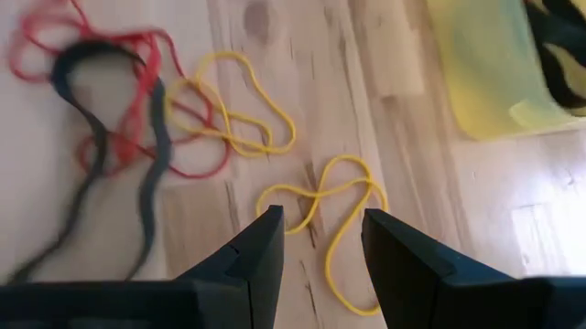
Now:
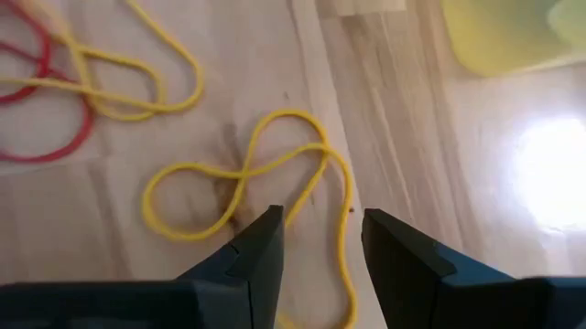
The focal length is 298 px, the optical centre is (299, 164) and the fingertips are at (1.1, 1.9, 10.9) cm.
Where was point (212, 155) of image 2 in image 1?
[298, 182]
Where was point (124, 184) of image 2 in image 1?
[244, 195]
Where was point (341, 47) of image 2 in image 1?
[381, 116]
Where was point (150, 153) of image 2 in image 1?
[261, 178]
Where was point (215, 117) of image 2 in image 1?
[301, 158]
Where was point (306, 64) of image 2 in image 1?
[358, 126]
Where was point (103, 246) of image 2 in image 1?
[229, 234]
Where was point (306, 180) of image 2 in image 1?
[356, 202]
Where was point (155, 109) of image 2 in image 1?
[266, 150]
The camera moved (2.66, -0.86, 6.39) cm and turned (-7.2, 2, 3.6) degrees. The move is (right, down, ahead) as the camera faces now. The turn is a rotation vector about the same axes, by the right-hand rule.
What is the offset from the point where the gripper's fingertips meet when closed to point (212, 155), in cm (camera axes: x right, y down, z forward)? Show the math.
Match in image 1: (298, 182)
Lens distortion: small
With the camera's turn undone = (298, 182) rotated by (7.2, -2, -3.6) degrees = (288, 145)
Parallax in x = 288 - 212 = 76 px
Pixels from centre = 288 - 299 = -11 px
Depth = (focal length × move right - pixels from centre × move ahead) / parallax = (298 × 2.66 - (-11) × 6.39) / 76 = (792.68 - (-70.29)) / 76 = 862.97 / 76 = 11.4 cm
Right of the camera = (x - centre x) × depth / focal length = (212 - 299) × 11.4 / 298 = -3.3 cm
Down from the camera = (y - centre y) × depth / focal length = (155 - 164) × 11.4 / 298 = -0.3 cm
Offset = (right, down, depth) - fingertips = (-3.3, -0.3, 11.4) - (1.1, 1.9, 10.9) = (-4.4, -2.2, 0.5) cm
Between the fingers? no
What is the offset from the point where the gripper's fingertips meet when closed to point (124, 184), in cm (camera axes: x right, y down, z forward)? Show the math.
Match in image 1: (244, 195)
Lens distortion: small
With the camera's turn undone = (244, 195) rotated by (7.2, -2, -3.6) degrees = (234, 161)
Parallax in x = 234 - 124 = 110 px
Pixels from centre = 234 - 299 = -65 px
Depth = (focal length × move right - pixels from centre × move ahead) / parallax = (298 × 2.66 - (-65) × 6.39) / 110 = (792.68 - (-415.35)) / 110 = 1208.03 / 110 = 11.0 cm
Right of the camera = (x - centre x) × depth / focal length = (124 - 299) × 11.0 / 298 = -6.5 cm
Down from the camera = (y - centre y) × depth / focal length = (184 - 164) × 11.0 / 298 = 0.7 cm
Offset = (right, down, depth) - fingertips = (-6.5, 0.7, 11.0) - (1.1, 1.9, 10.9) = (-7.6, -1.2, 0.1) cm
Between the fingers? no
